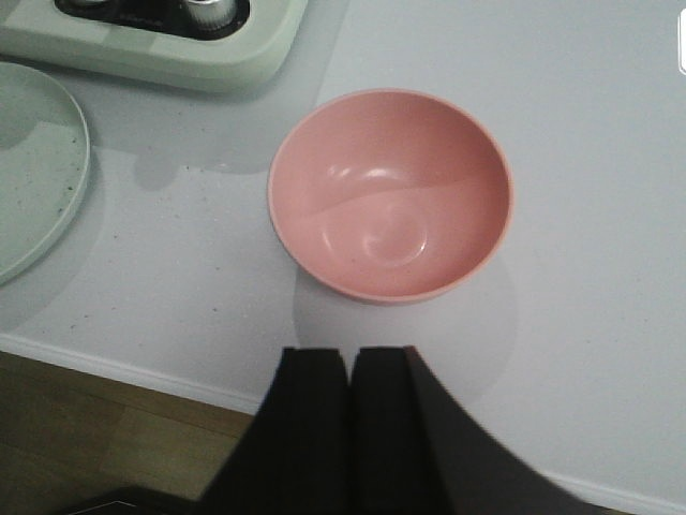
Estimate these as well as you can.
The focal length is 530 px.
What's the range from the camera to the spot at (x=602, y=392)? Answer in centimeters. 29.6 cm.
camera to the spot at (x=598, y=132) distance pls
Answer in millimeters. 370 mm.
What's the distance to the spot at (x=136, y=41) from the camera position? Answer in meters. 0.336 m.
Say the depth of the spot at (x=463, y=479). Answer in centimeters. 6.9 cm.
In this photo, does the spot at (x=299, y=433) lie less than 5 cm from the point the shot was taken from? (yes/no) No.
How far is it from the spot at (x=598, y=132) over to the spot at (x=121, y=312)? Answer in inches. 13.3 in.
